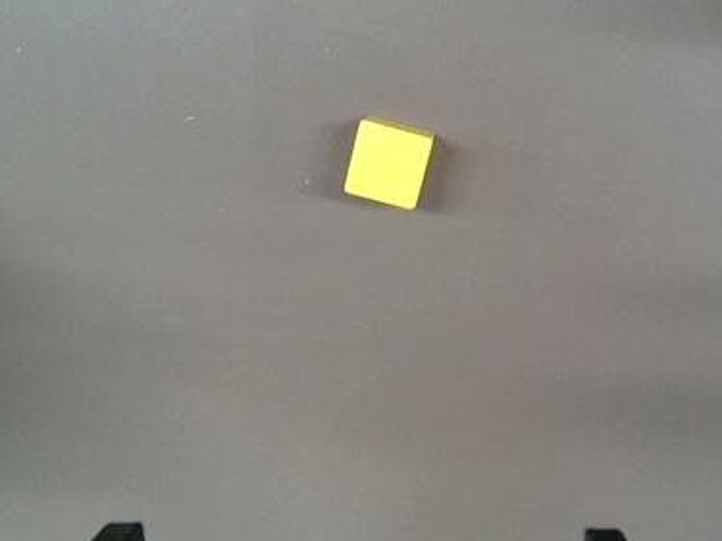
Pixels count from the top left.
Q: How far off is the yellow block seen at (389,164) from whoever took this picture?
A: Approximately 49.6 centimeters.
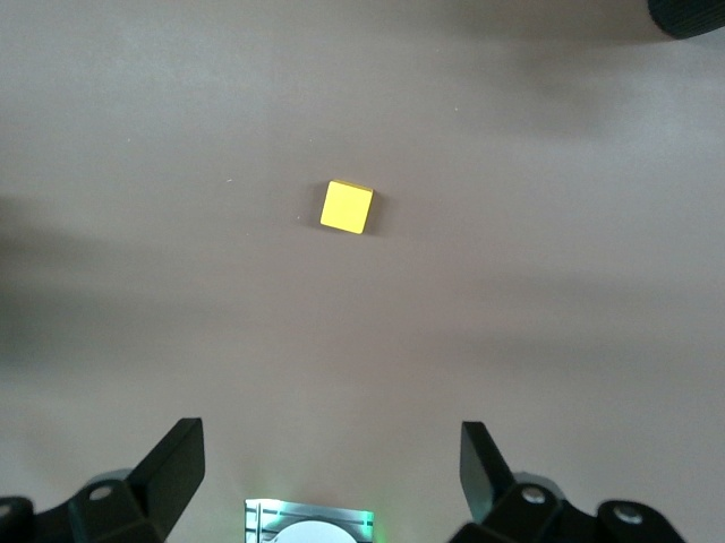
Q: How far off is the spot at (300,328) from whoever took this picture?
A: Approximately 58.8 centimeters.
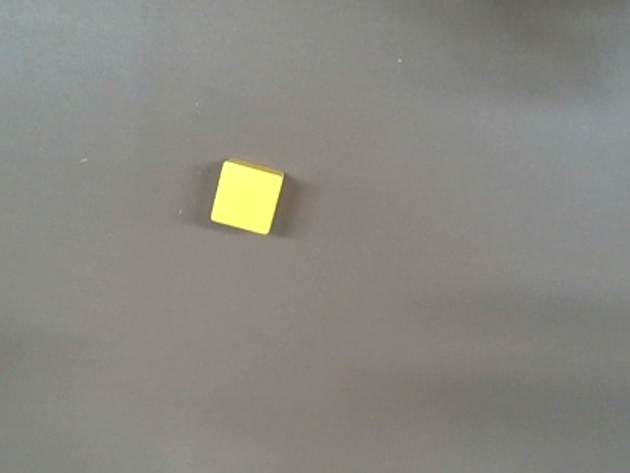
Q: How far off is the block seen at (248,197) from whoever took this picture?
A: Approximately 49.7 centimeters.
